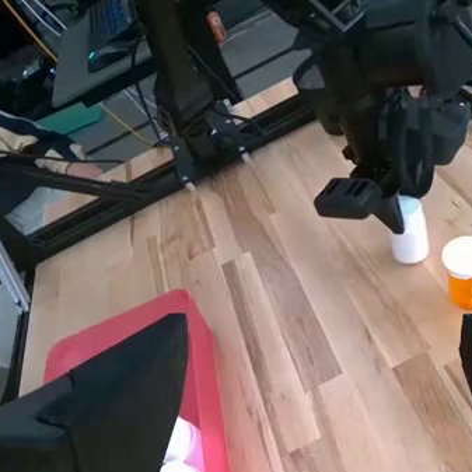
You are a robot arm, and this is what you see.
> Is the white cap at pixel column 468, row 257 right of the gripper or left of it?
right
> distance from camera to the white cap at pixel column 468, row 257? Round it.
about 0.42 meters
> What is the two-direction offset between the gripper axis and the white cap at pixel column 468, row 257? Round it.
0.16 meters right / 0.09 meters down
